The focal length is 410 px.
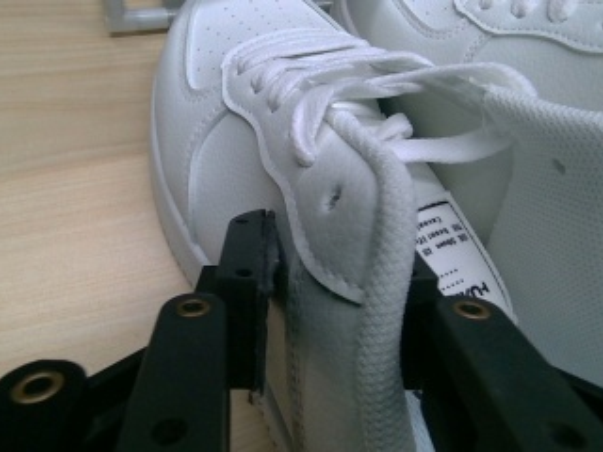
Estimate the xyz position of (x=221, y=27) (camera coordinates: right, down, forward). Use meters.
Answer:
(-0.032, -0.080, 0.162)

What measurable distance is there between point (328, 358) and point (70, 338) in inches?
4.45

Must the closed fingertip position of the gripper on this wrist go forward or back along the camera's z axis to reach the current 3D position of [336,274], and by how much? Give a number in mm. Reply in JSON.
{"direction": "back", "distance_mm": 33}

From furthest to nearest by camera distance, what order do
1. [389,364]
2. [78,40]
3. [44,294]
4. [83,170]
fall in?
[78,40] → [83,170] → [44,294] → [389,364]

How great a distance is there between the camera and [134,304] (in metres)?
0.156

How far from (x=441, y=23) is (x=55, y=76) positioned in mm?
197

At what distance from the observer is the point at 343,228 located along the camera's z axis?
8.0 centimetres

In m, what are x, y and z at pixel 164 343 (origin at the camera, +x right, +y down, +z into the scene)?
(-0.021, 0.018, 0.061)

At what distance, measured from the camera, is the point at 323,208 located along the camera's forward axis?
0.083 metres

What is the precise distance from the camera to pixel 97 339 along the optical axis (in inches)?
5.77

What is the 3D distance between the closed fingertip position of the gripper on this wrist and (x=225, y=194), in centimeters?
2.6

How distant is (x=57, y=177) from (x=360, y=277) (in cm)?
16.3

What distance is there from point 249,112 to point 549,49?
0.392 feet

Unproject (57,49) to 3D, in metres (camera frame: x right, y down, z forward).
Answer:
(-0.139, -0.101, 0.223)

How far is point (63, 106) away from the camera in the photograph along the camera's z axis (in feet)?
0.664

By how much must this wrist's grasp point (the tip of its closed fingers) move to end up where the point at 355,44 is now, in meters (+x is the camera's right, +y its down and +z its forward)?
(0.015, -0.063, 0.027)

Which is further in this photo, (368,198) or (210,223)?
(210,223)

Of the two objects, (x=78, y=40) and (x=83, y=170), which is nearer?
(x=83, y=170)

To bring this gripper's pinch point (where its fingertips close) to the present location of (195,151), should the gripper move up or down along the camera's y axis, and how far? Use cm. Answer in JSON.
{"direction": "up", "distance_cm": 2.5}

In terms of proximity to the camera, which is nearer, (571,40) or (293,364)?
(293,364)

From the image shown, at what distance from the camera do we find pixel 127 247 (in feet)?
0.550

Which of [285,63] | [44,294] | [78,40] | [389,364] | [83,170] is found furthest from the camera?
[78,40]

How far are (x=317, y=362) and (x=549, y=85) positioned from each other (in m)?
0.137

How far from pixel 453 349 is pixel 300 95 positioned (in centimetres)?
6.4

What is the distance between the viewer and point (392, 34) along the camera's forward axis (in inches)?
7.64

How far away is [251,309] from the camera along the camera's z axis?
0.076 meters

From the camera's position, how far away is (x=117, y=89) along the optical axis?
0.215 meters
